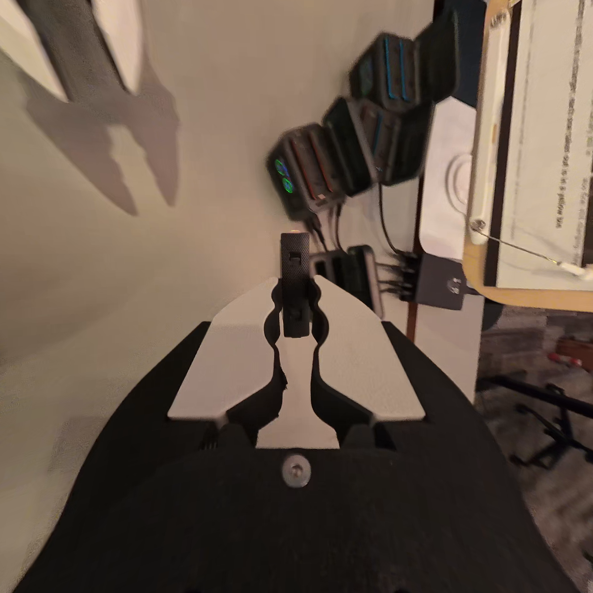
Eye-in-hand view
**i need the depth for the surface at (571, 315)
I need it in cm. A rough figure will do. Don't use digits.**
one hundred ninety-nine centimetres

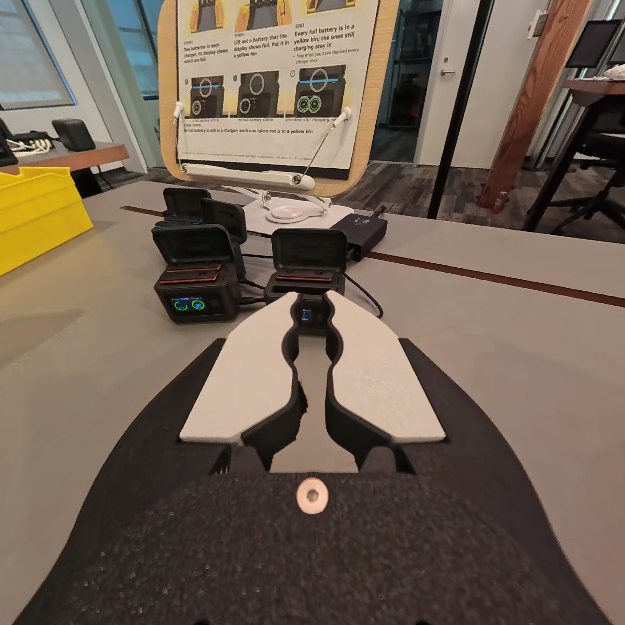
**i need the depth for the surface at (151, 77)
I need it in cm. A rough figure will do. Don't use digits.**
three hundred seventy-one centimetres

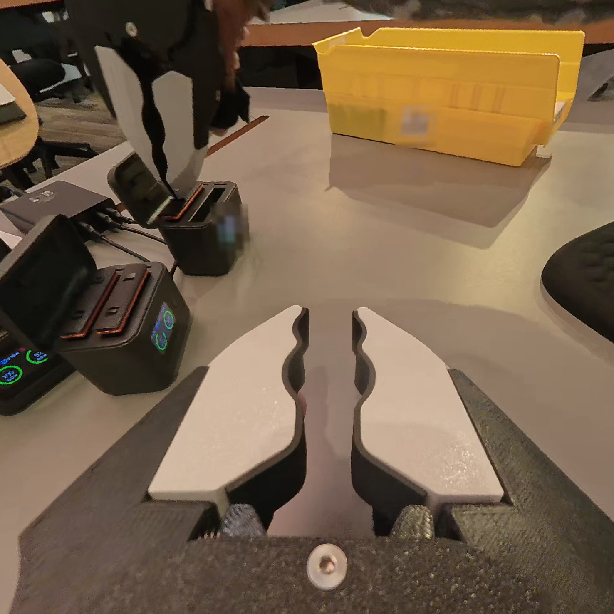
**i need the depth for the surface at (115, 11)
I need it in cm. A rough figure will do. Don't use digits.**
twenty centimetres

